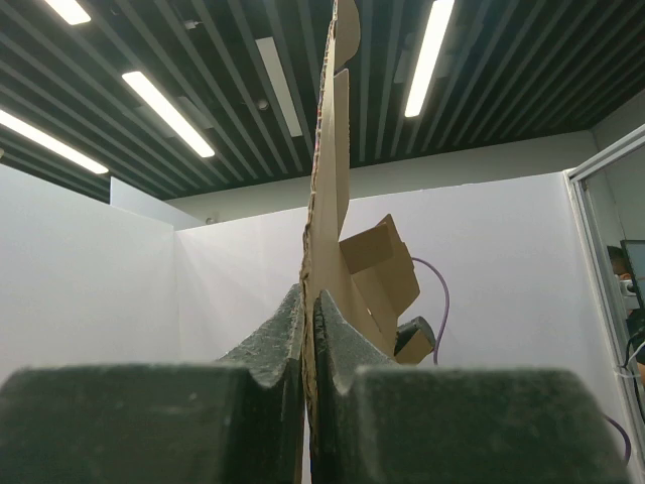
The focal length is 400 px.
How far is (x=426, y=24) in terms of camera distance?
6.950ft

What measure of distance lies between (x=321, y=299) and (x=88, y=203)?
0.817 m

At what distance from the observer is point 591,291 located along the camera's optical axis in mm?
917

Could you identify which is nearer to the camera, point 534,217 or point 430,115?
point 534,217

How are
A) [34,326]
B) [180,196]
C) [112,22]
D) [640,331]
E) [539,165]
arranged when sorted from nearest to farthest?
[34,326] < [640,331] < [112,22] < [539,165] < [180,196]

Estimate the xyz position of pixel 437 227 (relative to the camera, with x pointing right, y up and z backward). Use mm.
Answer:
(300, 42, -966)

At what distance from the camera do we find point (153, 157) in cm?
330.8

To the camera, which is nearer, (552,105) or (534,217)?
(534,217)

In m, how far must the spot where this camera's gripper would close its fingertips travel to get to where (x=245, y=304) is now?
0.875

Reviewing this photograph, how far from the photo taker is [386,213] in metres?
0.978

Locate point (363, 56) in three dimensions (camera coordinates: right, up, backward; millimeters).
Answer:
(301, 1171, -2454)

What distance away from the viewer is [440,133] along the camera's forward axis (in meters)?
3.595

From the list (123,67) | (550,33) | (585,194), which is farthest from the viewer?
(550,33)

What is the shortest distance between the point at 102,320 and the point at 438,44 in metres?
2.297

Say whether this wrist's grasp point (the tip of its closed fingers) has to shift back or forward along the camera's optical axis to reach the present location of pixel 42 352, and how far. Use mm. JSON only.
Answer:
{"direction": "forward", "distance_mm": 483}

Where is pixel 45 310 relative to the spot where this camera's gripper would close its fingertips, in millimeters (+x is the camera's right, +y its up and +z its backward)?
(-449, -91, -504)

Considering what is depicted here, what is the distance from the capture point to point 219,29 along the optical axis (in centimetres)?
205.9

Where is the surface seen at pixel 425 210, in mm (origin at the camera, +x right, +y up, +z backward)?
(273, 85, -975)

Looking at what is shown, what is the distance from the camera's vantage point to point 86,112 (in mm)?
2526

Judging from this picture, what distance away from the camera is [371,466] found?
30mm

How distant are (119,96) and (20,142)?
105.1cm

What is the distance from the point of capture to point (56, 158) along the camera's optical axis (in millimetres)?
3151

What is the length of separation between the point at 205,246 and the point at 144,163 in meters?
2.724

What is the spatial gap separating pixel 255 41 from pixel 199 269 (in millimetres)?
1618

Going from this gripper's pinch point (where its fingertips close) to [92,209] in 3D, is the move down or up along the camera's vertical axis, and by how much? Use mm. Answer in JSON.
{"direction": "up", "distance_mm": 91}

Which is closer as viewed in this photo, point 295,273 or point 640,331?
point 640,331

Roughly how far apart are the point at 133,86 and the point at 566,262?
2329 mm
